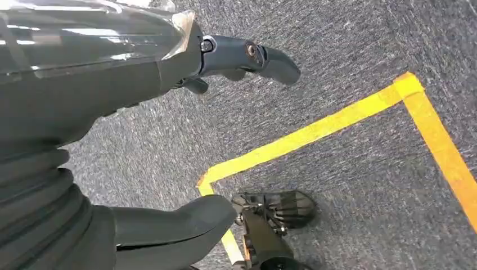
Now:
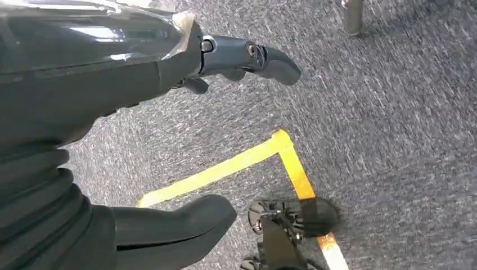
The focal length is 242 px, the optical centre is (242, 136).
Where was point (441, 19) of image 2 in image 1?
out of view
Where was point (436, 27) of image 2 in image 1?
out of view
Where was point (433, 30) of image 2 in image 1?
out of view
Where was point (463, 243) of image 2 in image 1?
out of view
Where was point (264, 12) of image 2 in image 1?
out of view
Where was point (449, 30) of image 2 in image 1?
out of view
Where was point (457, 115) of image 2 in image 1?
out of view
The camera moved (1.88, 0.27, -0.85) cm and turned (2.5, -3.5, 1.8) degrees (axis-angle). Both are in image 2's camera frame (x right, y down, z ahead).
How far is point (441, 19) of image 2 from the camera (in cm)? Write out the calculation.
Same point in image 1: out of view, so can't triangulate
Depth ≈ 10.1 cm
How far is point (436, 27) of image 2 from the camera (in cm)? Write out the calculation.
Same point in image 1: out of view, so can't triangulate
Depth ≈ 10.2 cm
